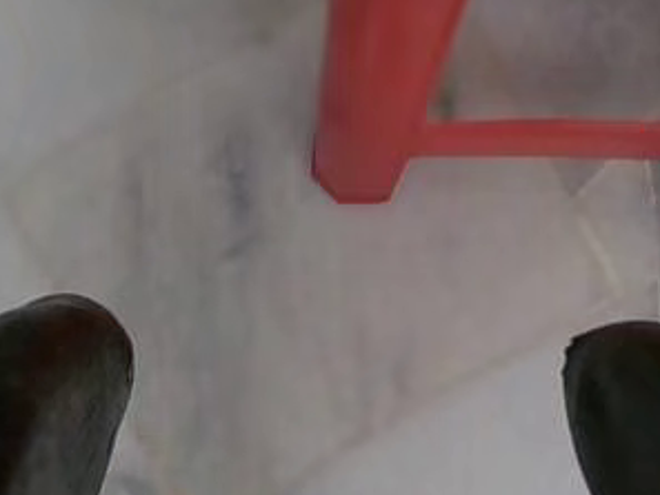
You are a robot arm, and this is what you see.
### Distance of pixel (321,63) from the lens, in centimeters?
70.9 centimeters

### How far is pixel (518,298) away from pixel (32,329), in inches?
23.8 inches

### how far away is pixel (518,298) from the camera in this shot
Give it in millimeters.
668 millimeters

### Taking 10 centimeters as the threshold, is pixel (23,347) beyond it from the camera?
no

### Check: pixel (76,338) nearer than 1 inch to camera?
no

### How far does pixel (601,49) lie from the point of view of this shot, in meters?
0.702 meters

